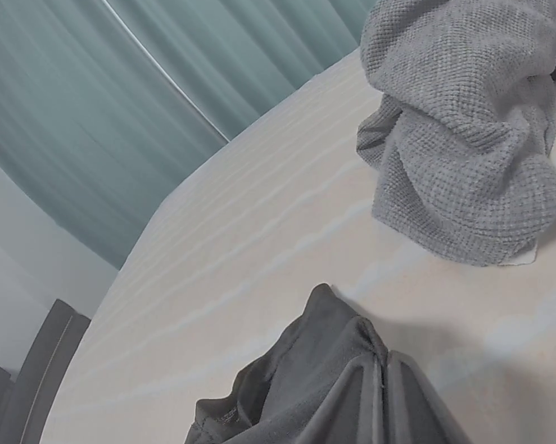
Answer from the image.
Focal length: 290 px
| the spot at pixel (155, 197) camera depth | 1.859 m |
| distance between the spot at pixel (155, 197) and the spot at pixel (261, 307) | 1.794 m |
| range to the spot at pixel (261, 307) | 0.249 m |
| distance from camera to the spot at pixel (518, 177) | 0.091 m |
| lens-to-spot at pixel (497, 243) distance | 0.099 m |
